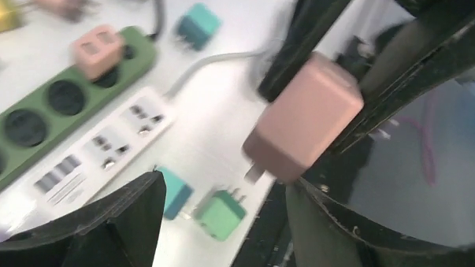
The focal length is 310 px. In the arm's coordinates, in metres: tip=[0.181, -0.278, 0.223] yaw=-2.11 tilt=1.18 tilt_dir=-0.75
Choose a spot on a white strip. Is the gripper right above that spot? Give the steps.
White strip: at (104, 149)
Where the gripper would land: (223, 177)
Offset right in the picture ~ -0.047 m
Offset up in the picture ~ 0.045 m
Picture right, in the arm's axes = (cos(yaw), sin(yaw)) = (cos(-2.11), sin(-2.11)) = (-0.513, -0.858)
Picture up, in the arm's axes = (-sin(yaw), cos(yaw)) = (0.858, -0.513)
Move = offset right * picture right + offset up * picture up = -0.047 * (-0.513, -0.858) + 0.045 * (0.858, -0.513) = (0.063, 0.017) m
Goal = tip + move = (0.181, -0.278) + (0.063, 0.017) = (0.244, -0.261) m
Distance to move = sqrt(0.063**2 + 0.017**2) = 0.065 m
Lined up (within 0.02 m)? 0.065 >= 0.02, so no
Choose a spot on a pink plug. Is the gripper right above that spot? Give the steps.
Pink plug: at (305, 117)
Where the gripper would land: (223, 177)
Offset right in the picture ~ 0.010 m
Offset up in the picture ~ 0.016 m
Picture right, in the arm's axes = (cos(yaw), sin(yaw)) = (cos(-2.11), sin(-2.11)) = (-0.513, -0.858)
Picture up, in the arm's axes = (-sin(yaw), cos(yaw)) = (0.858, -0.513)
Move = offset right * picture right + offset up * picture up = 0.010 * (-0.513, -0.858) + 0.016 * (0.858, -0.513) = (0.009, -0.017) m
Goal = tip + move = (0.181, -0.278) + (0.009, -0.017) = (0.190, -0.295) m
Distance to move = sqrt(0.009**2 + (-0.017)**2) = 0.019 m
Lined up (within 0.02 m)? 0.019 < 0.02, so yes
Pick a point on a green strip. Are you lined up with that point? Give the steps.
Green strip: at (25, 121)
Where the gripper would land: (223, 177)
Offset right in the picture ~ -0.116 m
Offset up in the picture ~ 0.063 m
Picture right, in the arm's axes = (cos(yaw), sin(yaw)) = (cos(-2.11), sin(-2.11)) = (-0.513, -0.858)
Picture up, in the arm's axes = (-sin(yaw), cos(yaw)) = (0.858, -0.513)
Move = offset right * picture right + offset up * picture up = -0.116 * (-0.513, -0.858) + 0.063 * (0.858, -0.513) = (0.114, 0.067) m
Goal = tip + move = (0.181, -0.278) + (0.114, 0.067) = (0.295, -0.211) m
Distance to move = sqrt(0.114**2 + 0.067**2) = 0.132 m
Lined up (within 0.02 m)? 0.132 >= 0.02, so no
